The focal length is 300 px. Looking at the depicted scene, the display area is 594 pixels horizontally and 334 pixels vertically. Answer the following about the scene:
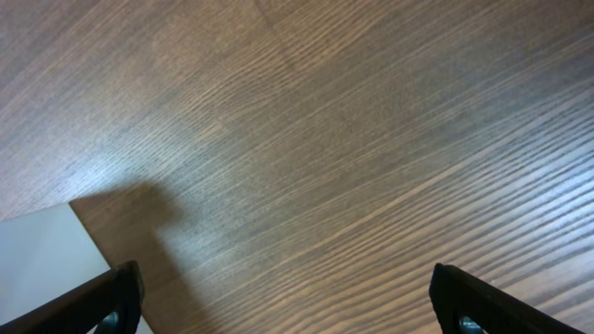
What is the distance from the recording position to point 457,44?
8.48 inches

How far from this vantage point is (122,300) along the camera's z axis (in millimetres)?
82

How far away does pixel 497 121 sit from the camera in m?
0.22

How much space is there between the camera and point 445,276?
0.09 m

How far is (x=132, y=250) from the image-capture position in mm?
282

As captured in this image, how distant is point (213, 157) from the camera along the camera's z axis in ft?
0.84

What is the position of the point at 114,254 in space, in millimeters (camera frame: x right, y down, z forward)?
(-172, 85, 286)

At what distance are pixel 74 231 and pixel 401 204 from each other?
0.953 feet

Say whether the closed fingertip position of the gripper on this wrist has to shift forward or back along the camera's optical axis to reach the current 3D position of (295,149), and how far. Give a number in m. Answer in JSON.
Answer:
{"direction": "forward", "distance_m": 0.150}

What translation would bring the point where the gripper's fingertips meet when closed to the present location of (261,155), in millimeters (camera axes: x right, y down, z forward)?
(-27, -44, 155)

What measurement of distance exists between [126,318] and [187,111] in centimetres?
19.6

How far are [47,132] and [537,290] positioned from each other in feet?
1.45

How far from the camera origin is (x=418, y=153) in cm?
23.1

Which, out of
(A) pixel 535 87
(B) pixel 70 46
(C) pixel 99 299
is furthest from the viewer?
(B) pixel 70 46

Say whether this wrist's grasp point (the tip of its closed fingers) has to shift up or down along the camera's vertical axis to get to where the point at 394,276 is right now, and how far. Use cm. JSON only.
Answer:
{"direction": "down", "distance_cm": 5.6}

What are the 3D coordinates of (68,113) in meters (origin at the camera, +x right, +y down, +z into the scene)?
(-0.205, -0.048, 0.271)

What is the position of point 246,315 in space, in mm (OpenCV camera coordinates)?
(-44, 137, 274)

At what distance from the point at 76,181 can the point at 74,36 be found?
0.13 meters

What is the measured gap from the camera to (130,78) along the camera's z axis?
0.26m

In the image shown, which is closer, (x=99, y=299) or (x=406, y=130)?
(x=99, y=299)

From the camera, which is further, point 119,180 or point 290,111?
point 119,180

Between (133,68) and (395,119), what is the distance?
22.2 cm

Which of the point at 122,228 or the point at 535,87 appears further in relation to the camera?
the point at 122,228

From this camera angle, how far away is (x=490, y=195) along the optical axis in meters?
0.23

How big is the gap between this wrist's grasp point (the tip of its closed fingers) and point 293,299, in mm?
189

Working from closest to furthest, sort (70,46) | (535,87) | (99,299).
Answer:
(99,299), (535,87), (70,46)

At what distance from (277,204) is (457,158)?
14.5 cm
